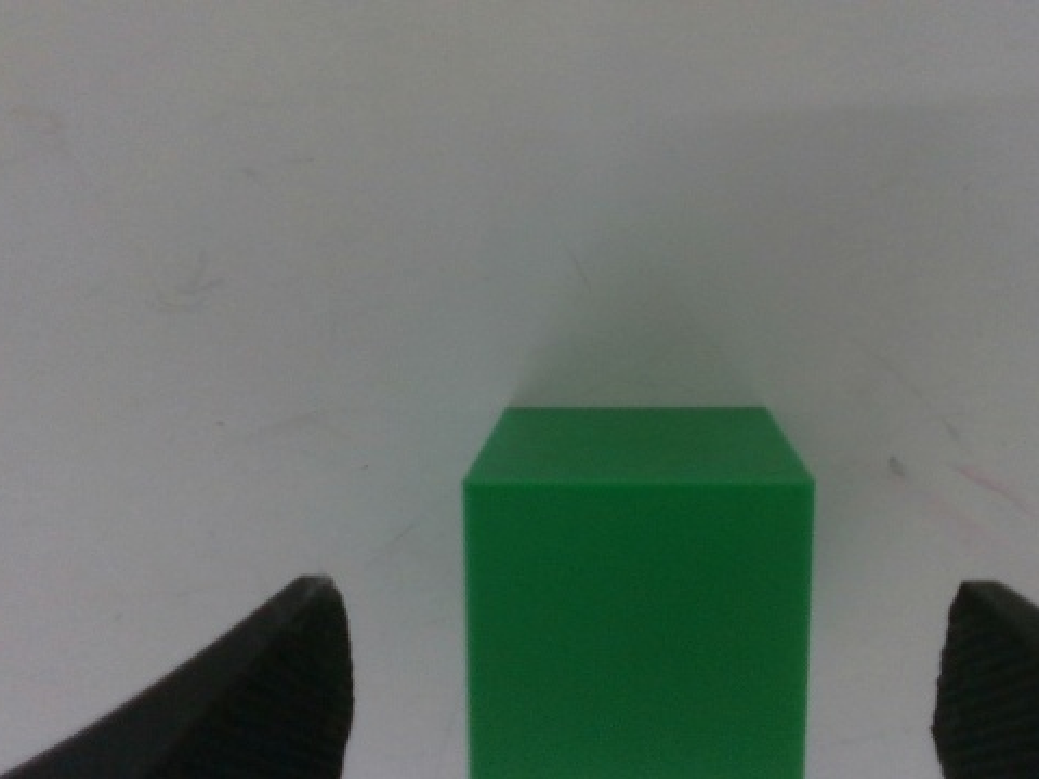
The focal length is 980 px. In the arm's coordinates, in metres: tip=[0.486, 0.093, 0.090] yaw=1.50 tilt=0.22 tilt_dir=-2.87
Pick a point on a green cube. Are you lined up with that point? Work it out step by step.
Green cube: at (637, 585)
Spot straight below the gripper: (651, 582)
Gap right in the image ≈ -0.002 m
Gap up in the image ≈ 0.000 m
Image right, in the arm's axes = (cos(yaw), sin(yaw)) = (cos(1.50), sin(1.50)) = (0.071, 0.997)
Image up, in the arm's axes = (-sin(yaw), cos(yaw)) = (-0.997, 0.071)
Move = gap right × image right + gap up × image up = -0.002 × (0.071, 0.997) + 0.000 × (-0.997, 0.071) = (0.000, -0.002) m
New position = tip + move = (0.486, 0.093) + (0.000, -0.002) = (0.486, 0.091) m
Distance to move = √(0.000² + (-0.002)²) = 0.002 m
Lined up (within 0.02 m)? 0.002 < 0.02, so yes
